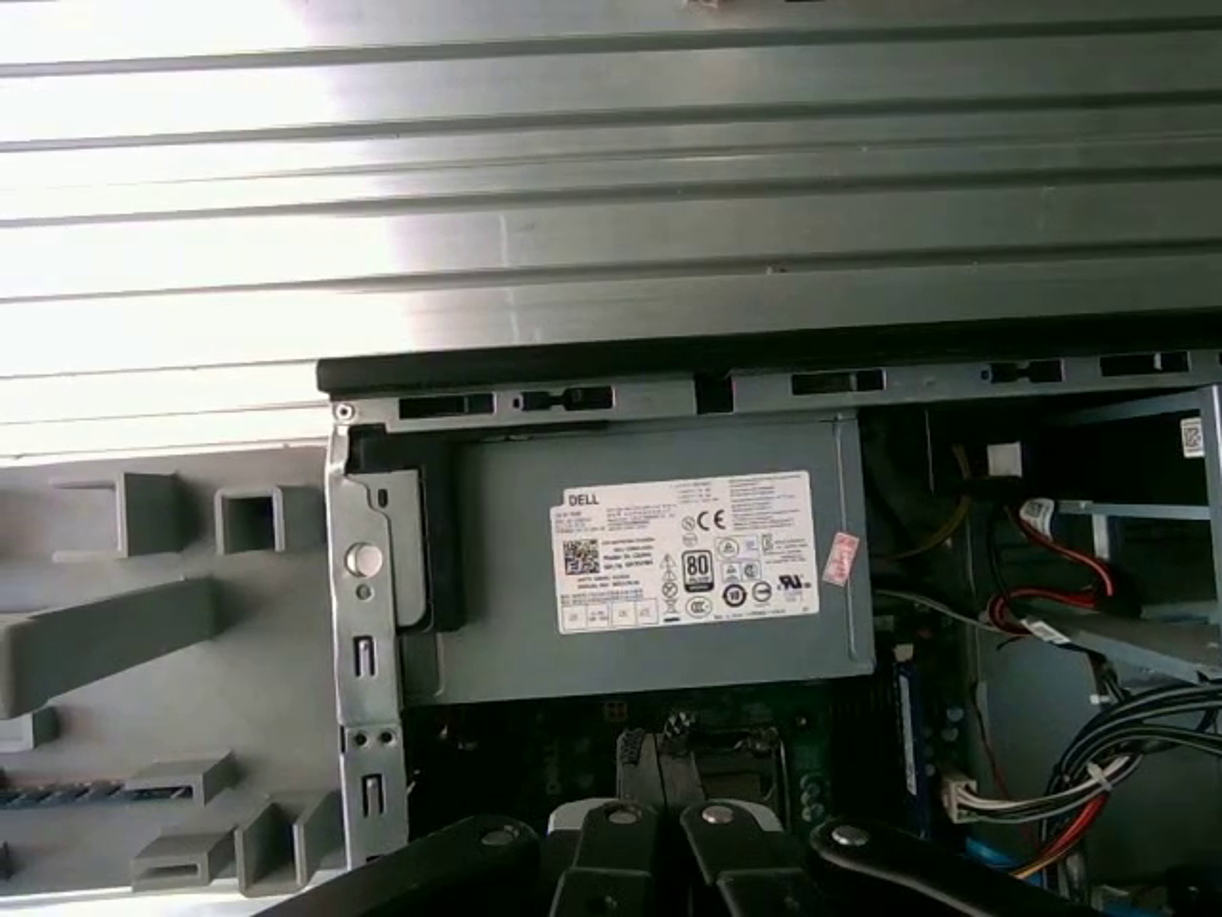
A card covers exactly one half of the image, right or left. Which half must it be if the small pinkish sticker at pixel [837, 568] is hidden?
right
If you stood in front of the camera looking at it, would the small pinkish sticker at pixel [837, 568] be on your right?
no
